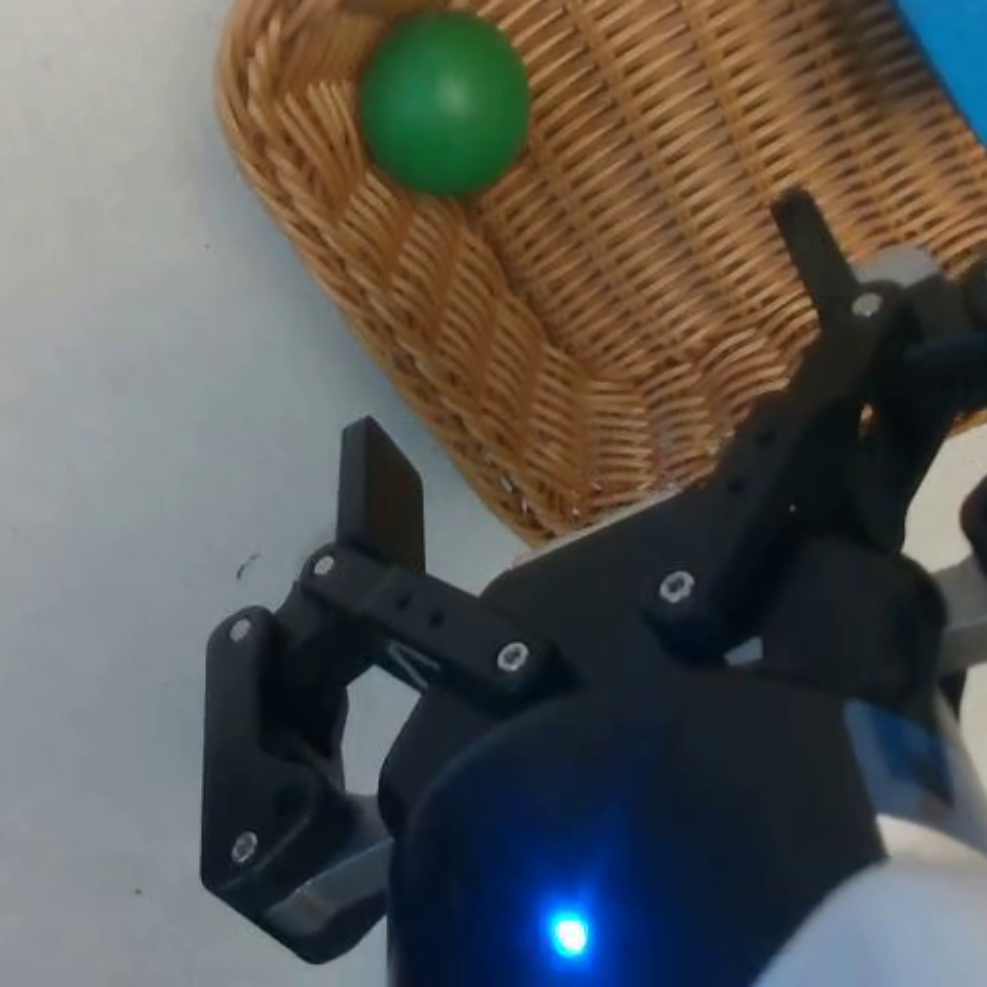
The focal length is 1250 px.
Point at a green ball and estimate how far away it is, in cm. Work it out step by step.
Location: (443, 103)
Edge pixels: (360, 101), (529, 108)
Apparent size = √((529 − 360)² + (108 − 101)²) = 169 px
Physical size ≈ 4.3 cm
Distance = focal length × physical size / apparent size = 1250 × 4.3 / 169 = 31.8 cm
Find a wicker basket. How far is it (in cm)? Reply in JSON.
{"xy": [636, 362], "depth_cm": 38.7}
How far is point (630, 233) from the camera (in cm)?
36.2
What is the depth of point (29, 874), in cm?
58.8
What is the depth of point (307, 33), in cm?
29.0
